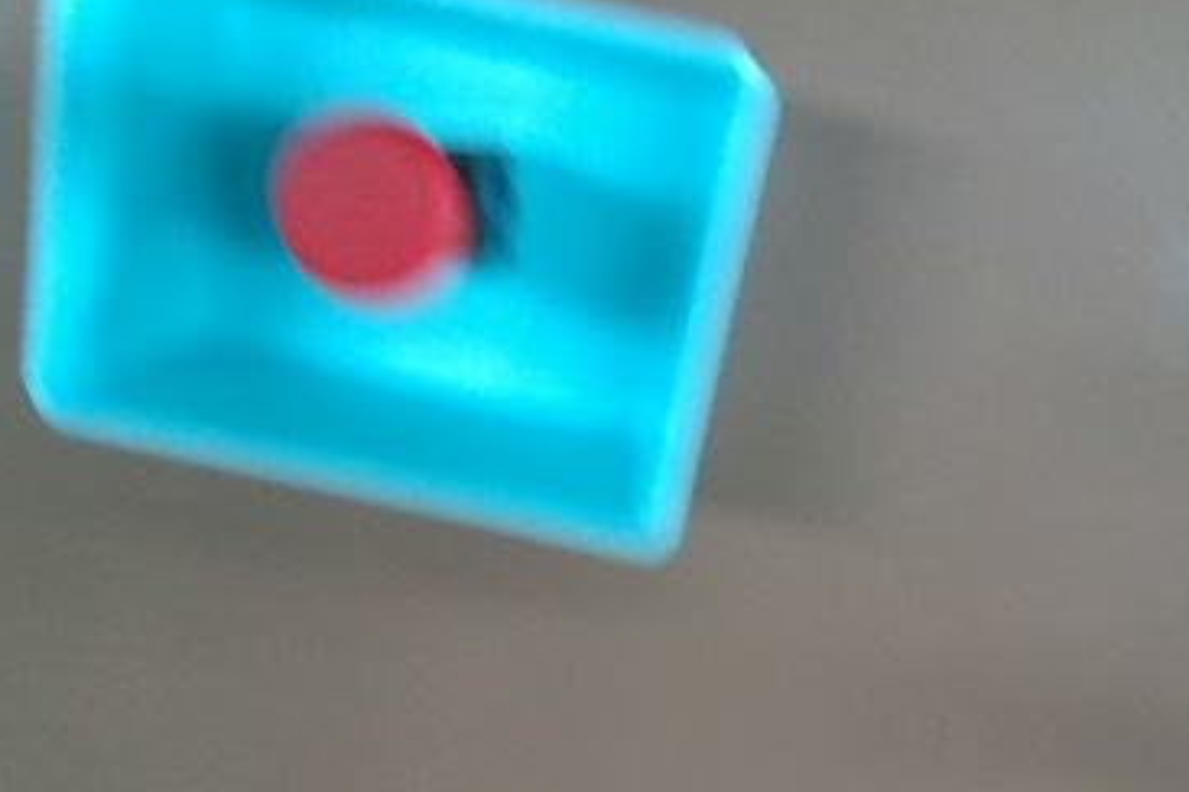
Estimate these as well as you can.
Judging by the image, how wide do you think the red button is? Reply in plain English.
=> From the image, the width of the red button is estimated at 39 mm.
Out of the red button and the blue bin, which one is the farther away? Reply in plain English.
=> Out of the red button and the blue bin, the one further from the camera is the blue bin.
